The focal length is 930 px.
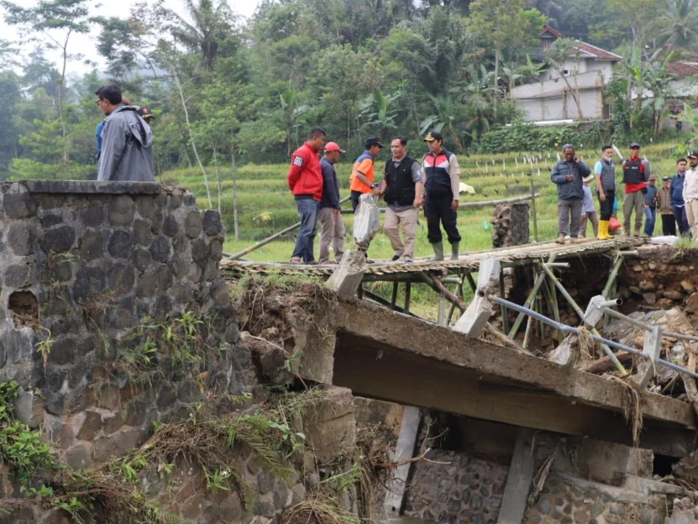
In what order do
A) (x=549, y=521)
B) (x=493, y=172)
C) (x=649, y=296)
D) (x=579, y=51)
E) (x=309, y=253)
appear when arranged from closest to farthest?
(x=309, y=253)
(x=549, y=521)
(x=649, y=296)
(x=493, y=172)
(x=579, y=51)

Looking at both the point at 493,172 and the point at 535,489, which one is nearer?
the point at 535,489

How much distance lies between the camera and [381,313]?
764 cm

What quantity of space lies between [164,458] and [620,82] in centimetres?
3582

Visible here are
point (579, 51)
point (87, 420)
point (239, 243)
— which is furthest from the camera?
point (579, 51)

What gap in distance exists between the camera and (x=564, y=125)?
128 feet

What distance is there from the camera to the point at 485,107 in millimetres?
38745

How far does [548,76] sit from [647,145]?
30.6ft

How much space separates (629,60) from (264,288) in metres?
36.7

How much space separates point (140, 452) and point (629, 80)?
34.7 meters

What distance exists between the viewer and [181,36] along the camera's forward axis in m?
36.8

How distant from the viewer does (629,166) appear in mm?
15534

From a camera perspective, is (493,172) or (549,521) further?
(493,172)

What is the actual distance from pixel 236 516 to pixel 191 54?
32853 millimetres

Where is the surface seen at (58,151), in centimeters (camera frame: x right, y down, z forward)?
(-1011, -384, 3323)

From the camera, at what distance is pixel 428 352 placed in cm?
815

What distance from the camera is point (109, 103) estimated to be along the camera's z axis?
647cm

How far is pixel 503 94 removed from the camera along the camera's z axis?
41.8m

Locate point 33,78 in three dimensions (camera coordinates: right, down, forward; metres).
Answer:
(-18.55, -10.79, 56.22)

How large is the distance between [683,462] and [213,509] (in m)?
7.67

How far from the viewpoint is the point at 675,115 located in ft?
126

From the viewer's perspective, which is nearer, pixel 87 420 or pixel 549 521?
pixel 87 420

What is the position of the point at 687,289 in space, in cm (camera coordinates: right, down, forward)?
(530, 44, 1431)
